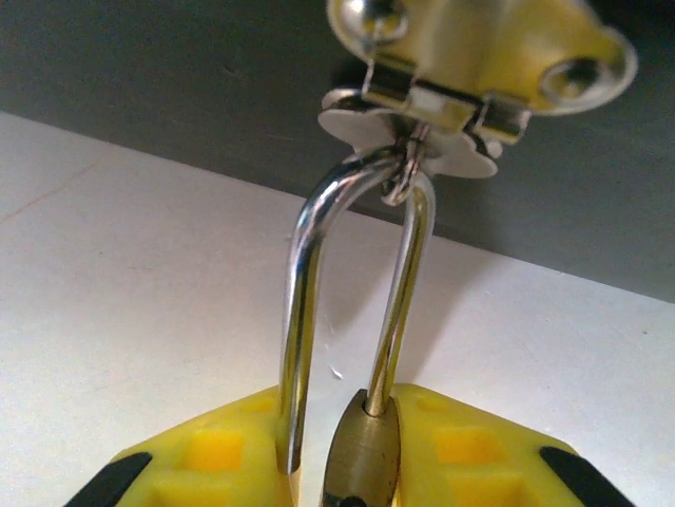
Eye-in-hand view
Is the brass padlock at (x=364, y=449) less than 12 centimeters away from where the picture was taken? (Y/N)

Y

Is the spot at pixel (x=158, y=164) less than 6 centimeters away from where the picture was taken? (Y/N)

N

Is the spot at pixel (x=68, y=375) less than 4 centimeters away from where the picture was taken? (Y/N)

N

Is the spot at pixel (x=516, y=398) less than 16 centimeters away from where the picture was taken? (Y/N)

Y

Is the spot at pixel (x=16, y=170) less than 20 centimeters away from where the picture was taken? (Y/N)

Y

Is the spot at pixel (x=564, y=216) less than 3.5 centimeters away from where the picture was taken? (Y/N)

N

